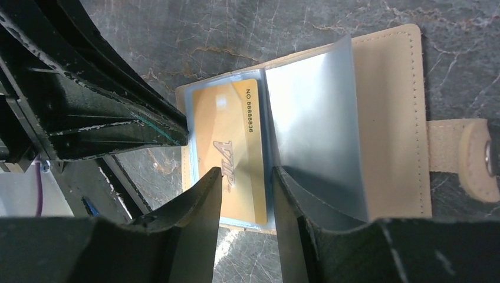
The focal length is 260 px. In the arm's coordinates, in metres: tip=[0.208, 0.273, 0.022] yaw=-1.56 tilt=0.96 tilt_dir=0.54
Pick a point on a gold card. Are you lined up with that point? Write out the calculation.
Gold card: at (226, 111)
Where the gripper would land if it went straight down: (252, 169)
Gap right in the image ≈ -0.020 m
Gap up in the image ≈ 0.035 m
Image right, in the arm's axes = (cos(yaw), sin(yaw)) = (cos(-1.56), sin(-1.56)) = (0.011, -1.000)
Image up, in the arm's axes = (-sin(yaw), cos(yaw)) = (1.000, 0.011)
Move = gap right * image right + gap up * image up = -0.020 * (0.011, -1.000) + 0.035 * (1.000, 0.011) = (0.035, 0.020) m
Goal = tip + move = (0.208, 0.273) + (0.035, 0.020) = (0.243, 0.293) m
Distance to move = sqrt(0.035^2 + 0.020^2) = 0.040 m
Lined up (within 0.02 m)? 0.040 >= 0.02, so no
